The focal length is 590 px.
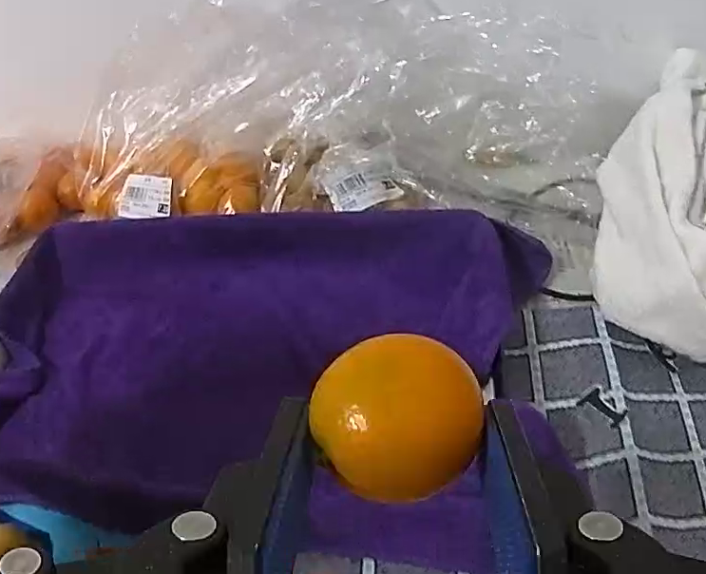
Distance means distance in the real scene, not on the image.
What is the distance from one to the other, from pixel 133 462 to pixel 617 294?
0.29 m

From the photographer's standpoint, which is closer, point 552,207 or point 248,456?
point 248,456

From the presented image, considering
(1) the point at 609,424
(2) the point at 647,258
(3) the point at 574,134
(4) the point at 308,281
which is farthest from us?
(3) the point at 574,134

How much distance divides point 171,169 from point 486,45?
26.8cm

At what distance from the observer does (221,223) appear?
15.59 inches

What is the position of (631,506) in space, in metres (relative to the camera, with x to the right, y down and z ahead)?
(0.128, 0.104, 0.237)

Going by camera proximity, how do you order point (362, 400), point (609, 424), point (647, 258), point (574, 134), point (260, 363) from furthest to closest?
point (574, 134) > point (260, 363) > point (647, 258) > point (609, 424) > point (362, 400)

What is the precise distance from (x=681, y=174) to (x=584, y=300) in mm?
102

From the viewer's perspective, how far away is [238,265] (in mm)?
401

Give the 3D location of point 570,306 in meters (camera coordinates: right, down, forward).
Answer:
(0.133, 0.013, 0.340)

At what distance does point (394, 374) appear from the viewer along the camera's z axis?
110 mm

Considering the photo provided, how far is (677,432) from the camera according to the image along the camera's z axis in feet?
0.88

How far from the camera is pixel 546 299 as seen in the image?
1.176 ft

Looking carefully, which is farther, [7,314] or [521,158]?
[521,158]

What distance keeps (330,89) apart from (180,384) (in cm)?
25.6

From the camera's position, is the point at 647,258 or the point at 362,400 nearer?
the point at 362,400

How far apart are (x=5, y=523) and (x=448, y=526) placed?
0.24 m

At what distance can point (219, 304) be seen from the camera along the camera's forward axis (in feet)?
1.24

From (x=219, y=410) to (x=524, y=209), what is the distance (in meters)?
0.26

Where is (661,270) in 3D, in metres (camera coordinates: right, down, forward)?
(0.167, -0.008, 0.285)

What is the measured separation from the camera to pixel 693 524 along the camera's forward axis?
22.7 centimetres

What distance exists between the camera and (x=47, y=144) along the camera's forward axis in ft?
1.66

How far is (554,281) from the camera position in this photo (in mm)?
367
